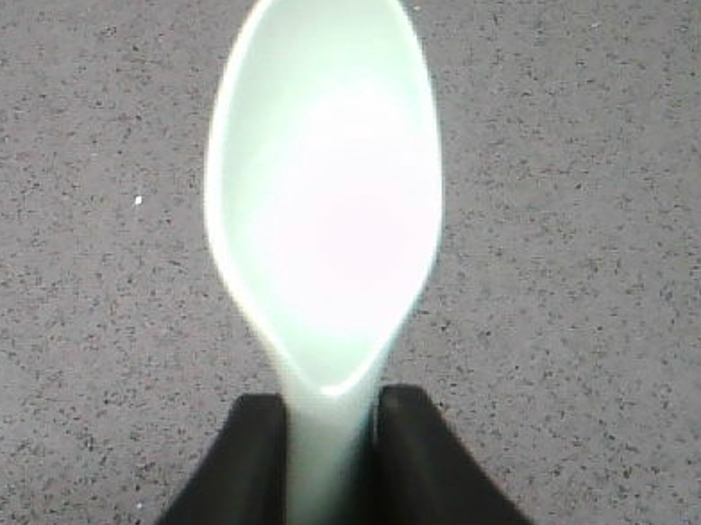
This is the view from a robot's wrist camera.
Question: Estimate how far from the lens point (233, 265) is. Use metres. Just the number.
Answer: 0.117

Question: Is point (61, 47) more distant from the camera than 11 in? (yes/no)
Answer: Yes.

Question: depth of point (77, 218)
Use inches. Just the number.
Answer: 17.9

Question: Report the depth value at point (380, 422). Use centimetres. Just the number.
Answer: 10.9

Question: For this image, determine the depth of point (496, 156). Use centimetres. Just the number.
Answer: 50.5

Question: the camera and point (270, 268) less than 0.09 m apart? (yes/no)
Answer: No.

